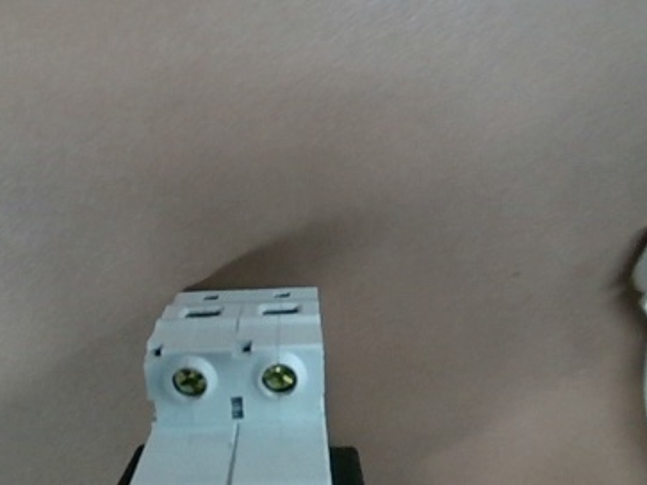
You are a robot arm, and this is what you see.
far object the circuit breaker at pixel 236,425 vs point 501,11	Point 501,11
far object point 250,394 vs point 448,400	Point 448,400
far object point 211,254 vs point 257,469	Point 211,254
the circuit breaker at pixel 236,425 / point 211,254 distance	50 mm
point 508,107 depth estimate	166 mm
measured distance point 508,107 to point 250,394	90 mm
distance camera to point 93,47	159 mm
